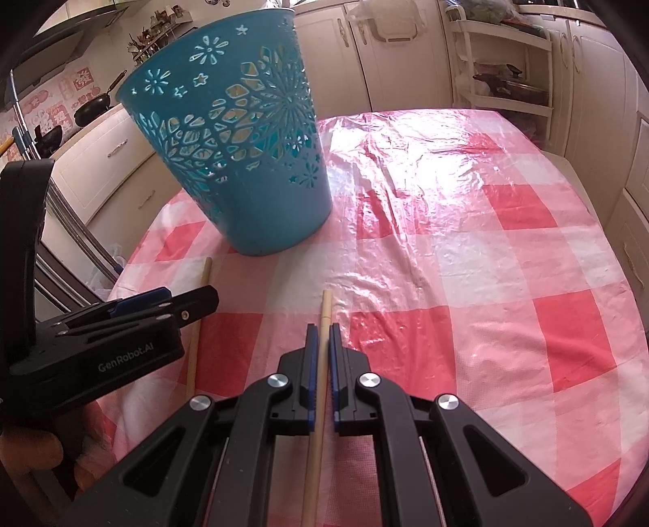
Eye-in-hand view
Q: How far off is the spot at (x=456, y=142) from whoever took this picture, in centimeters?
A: Close to 22.4 centimeters.
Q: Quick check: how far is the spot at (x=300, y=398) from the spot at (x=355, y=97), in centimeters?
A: About 114.1 centimeters.
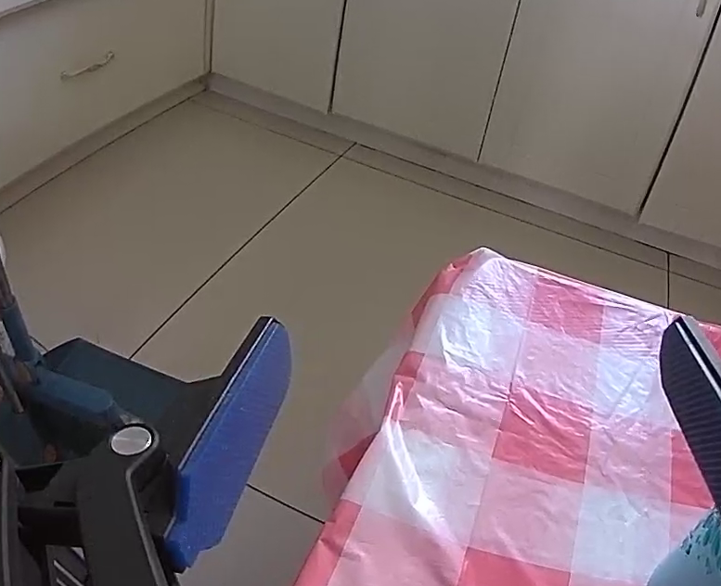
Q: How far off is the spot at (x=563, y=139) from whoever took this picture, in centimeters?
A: Close to 108.4 centimeters.
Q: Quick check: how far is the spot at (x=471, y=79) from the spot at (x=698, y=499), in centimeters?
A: About 98.8 centimeters.
